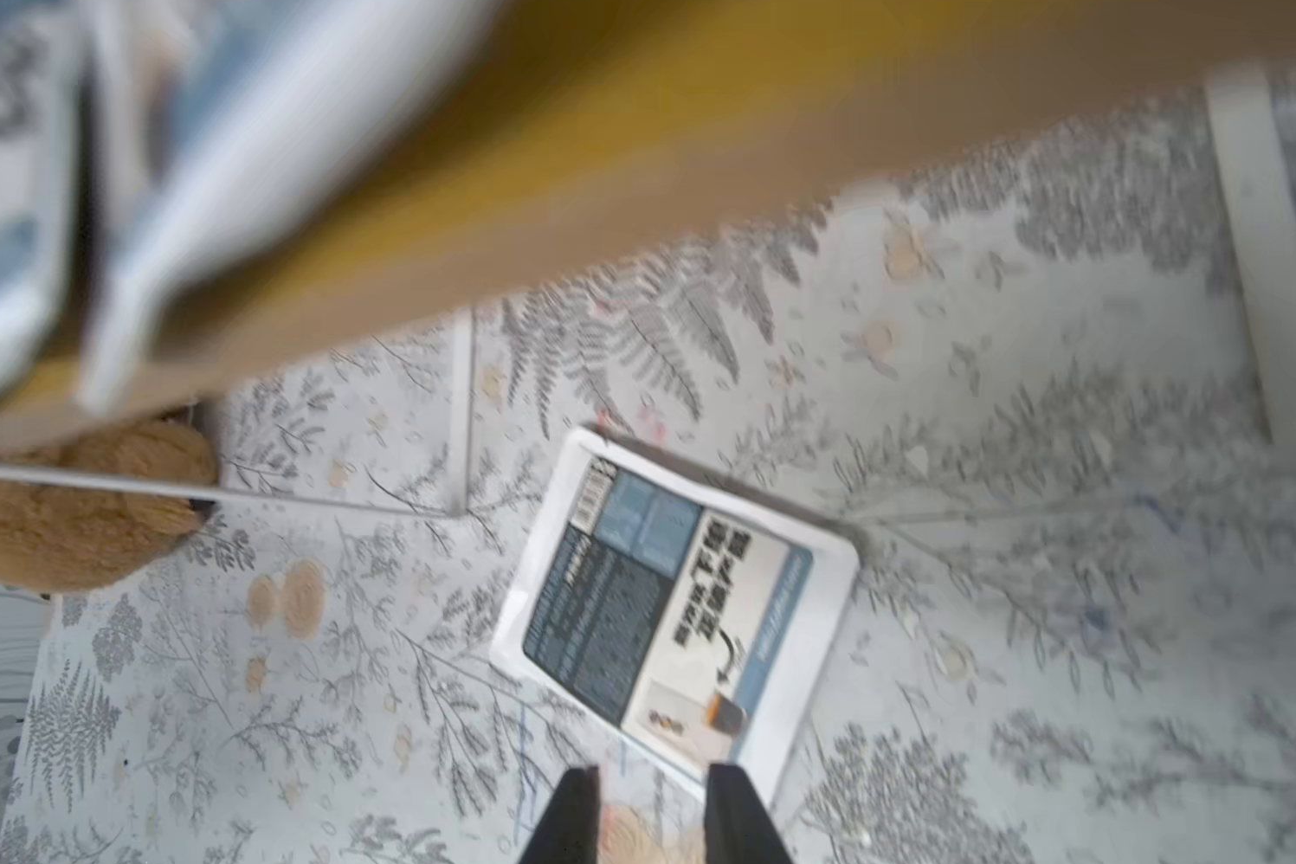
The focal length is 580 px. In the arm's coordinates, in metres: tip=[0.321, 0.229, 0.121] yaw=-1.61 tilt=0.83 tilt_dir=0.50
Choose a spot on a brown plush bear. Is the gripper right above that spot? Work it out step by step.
Brown plush bear: pixel (50, 539)
Going straight down, the gripper lands at: (818, 705)
Offset right in the image ≈ -0.400 m
Offset up in the image ≈ 0.059 m
Image right, in the arm's axes = (cos(yaw), sin(yaw)) = (cos(-1.61), sin(-1.61)) = (-0.039, -0.999)
Image up, in the arm's axes = (-sin(yaw), cos(yaw)) = (0.999, -0.039)
Move = offset right * image right + offset up * image up = -0.400 * (-0.039, -0.999) + 0.059 * (0.999, -0.039) = (0.075, 0.397) m
Goal = tip + move = (0.321, 0.229) + (0.075, 0.397) = (0.396, 0.626) m
Distance to move = sqrt(0.075^2 + 0.397^2) = 0.404 m
Lined up (within 0.02 m)? 0.404 >= 0.02, so no
